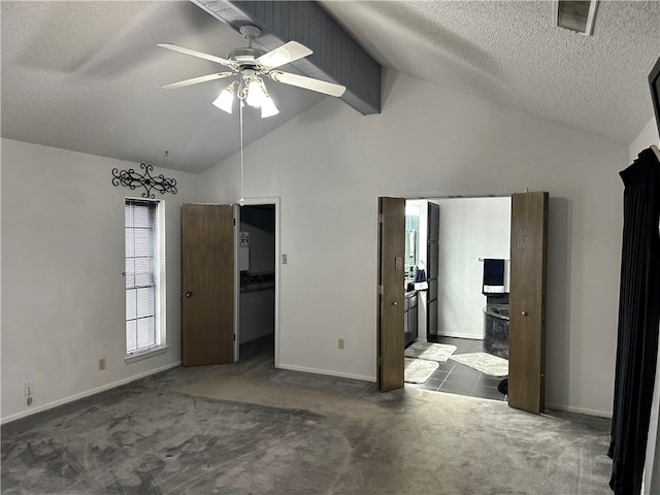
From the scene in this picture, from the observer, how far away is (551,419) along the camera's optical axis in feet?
12.4

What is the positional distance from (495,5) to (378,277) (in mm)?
2831

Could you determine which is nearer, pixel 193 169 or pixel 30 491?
pixel 30 491

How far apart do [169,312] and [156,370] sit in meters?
0.67

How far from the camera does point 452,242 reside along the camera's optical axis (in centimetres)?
700

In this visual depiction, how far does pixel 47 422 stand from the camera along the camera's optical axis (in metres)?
3.68

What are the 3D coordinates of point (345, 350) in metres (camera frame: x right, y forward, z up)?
(0.18, 4.96, -1.14)

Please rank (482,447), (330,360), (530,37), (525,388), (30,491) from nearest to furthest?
(530,37)
(30,491)
(482,447)
(525,388)
(330,360)

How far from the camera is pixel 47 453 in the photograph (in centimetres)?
317

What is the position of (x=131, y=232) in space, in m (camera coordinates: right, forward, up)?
(-2.18, 4.89, 0.16)

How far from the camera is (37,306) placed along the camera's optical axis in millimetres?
3863

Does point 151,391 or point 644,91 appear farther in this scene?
point 151,391

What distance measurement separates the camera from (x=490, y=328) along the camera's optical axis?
588 cm

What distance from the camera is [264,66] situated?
2.59 m

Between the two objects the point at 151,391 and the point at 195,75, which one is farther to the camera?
the point at 151,391

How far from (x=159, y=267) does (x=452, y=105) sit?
3675 millimetres

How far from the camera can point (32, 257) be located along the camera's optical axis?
3.81m

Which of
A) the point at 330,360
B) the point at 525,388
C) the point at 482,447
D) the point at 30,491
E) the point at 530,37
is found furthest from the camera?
the point at 330,360

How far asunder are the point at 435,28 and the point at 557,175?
2017 millimetres

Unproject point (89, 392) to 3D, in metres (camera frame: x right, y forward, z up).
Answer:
(-2.33, 4.30, -1.40)

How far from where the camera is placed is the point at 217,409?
3973 mm

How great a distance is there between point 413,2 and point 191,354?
14.6ft

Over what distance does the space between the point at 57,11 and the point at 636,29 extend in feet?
9.67
